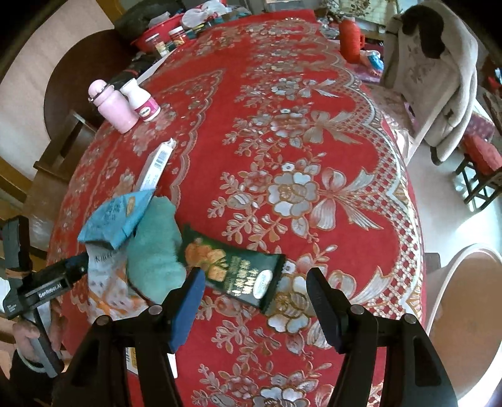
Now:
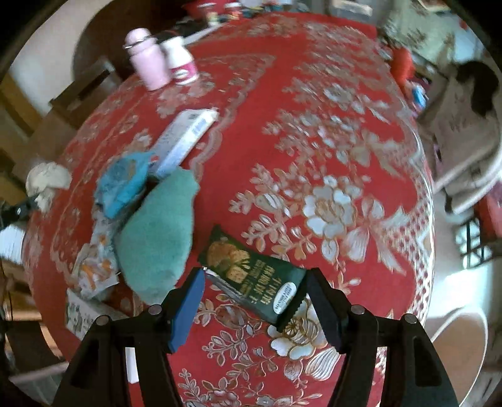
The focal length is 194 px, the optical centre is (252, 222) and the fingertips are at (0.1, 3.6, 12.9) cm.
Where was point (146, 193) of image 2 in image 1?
[139, 224]
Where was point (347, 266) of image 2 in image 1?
[320, 236]
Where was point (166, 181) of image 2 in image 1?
[151, 209]
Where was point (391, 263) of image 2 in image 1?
[364, 222]
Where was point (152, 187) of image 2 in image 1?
[143, 217]
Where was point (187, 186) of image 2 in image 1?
[166, 209]
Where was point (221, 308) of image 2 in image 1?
[218, 300]
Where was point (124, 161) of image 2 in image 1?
[117, 201]
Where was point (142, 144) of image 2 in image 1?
[128, 183]
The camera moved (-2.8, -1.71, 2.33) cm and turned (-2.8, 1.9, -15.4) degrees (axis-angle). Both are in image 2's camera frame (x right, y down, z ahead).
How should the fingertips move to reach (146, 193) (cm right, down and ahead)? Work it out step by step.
Match in image 1: (139, 224)
Lens distortion: too large to triangulate
Depth ≈ 18.1 cm
Right of the camera ≈ -11.2 cm
Down from the camera ≈ -3.0 cm
Offset = (right, down, depth) − fingertips = (-11.2, -3.0, 18.1) − (0.1, 3.6, 12.9) = (-11.3, -6.6, 5.2) cm
Is that point where the fingertips would close? no
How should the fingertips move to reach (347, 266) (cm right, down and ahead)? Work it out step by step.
Match in image 1: (320, 236)
Lens distortion: too large to triangulate
Depth ≈ 14.2 cm
Right of the camera ≈ 7.7 cm
Down from the camera ≈ 3.6 cm
Offset = (right, down, depth) − fingertips = (7.7, 3.6, 14.2) − (0.1, 3.6, 12.9) = (7.6, 0.0, 1.3) cm
Is that point where the fingertips would close? no
